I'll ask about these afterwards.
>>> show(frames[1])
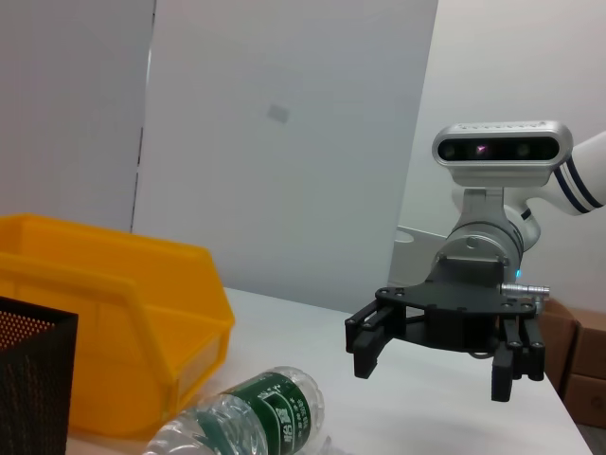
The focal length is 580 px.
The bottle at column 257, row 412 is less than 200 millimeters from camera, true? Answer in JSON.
{"answer": false}
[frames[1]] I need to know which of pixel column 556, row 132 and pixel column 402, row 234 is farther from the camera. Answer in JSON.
{"answer": "pixel column 402, row 234"}
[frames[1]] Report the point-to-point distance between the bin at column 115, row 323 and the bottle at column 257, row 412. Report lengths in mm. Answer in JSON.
{"answer_mm": 113}
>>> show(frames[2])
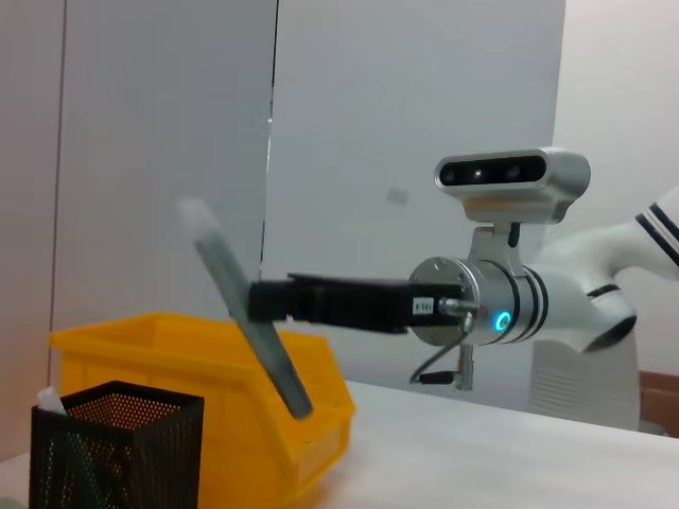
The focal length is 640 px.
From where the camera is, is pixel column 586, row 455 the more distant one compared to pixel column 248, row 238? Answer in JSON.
{"answer": false}
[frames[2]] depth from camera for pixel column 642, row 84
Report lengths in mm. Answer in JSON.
{"answer_mm": 2381}
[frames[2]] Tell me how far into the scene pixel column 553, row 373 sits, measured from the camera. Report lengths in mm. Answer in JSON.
{"answer_mm": 1798}
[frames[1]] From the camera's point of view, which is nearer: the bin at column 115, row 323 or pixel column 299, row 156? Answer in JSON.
{"answer": "bin at column 115, row 323"}
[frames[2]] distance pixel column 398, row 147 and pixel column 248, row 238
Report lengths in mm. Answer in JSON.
{"answer_mm": 252}
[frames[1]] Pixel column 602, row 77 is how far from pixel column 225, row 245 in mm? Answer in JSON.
{"answer_mm": 2025}
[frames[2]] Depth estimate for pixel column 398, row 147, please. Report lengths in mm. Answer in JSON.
{"answer_mm": 924}
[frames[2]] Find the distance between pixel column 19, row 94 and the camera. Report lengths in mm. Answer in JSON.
{"answer_mm": 544}
